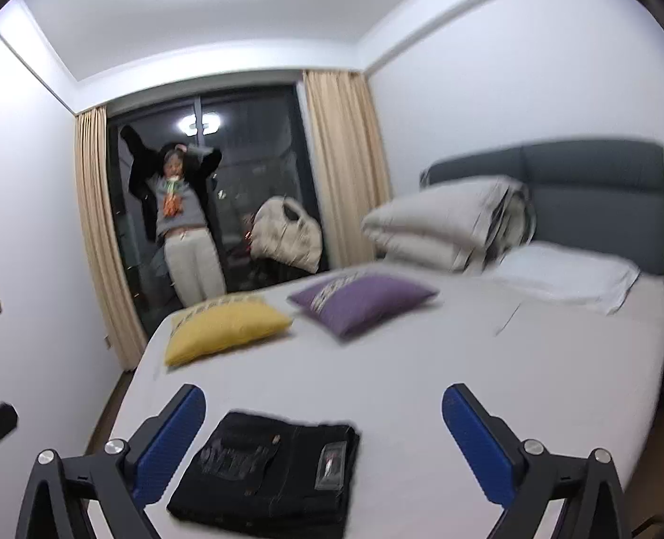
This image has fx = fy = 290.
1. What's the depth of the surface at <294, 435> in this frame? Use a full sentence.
The estimated depth of the surface at <294, 435> from the camera is 38.1 cm.
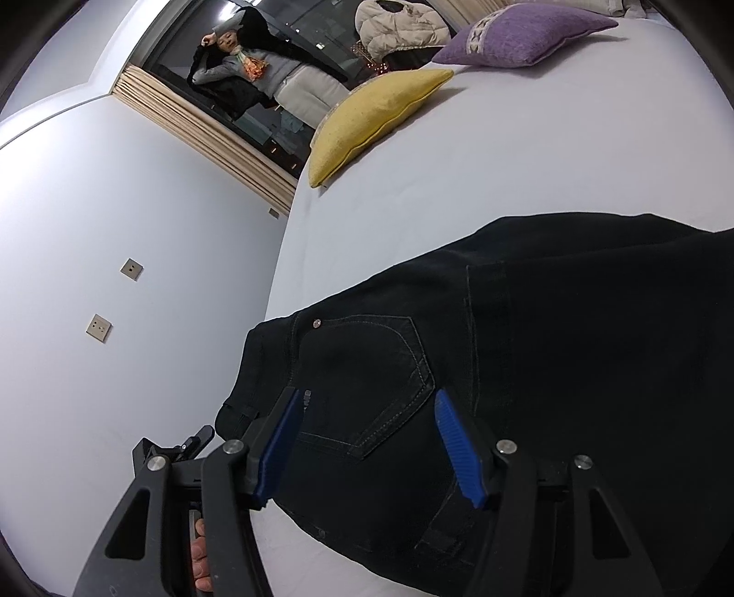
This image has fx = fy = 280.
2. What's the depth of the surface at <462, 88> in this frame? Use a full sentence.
The estimated depth of the surface at <462, 88> from the camera is 44.3 cm.
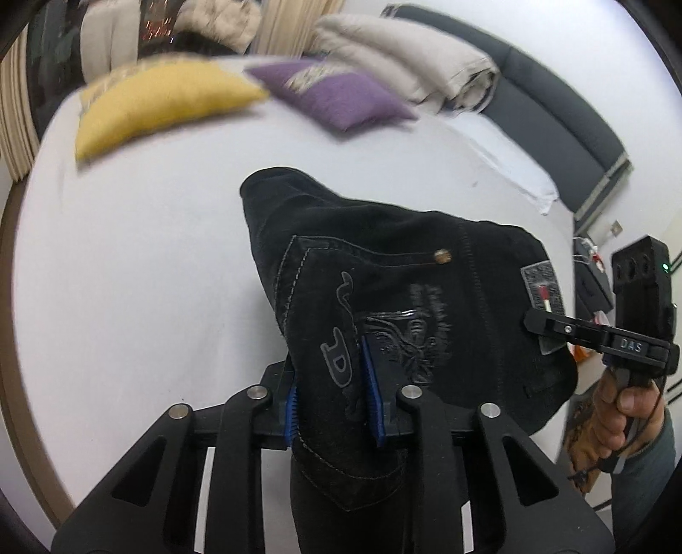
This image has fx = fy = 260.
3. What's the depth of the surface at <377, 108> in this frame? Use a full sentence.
The estimated depth of the surface at <377, 108> from the camera is 51.9 cm.
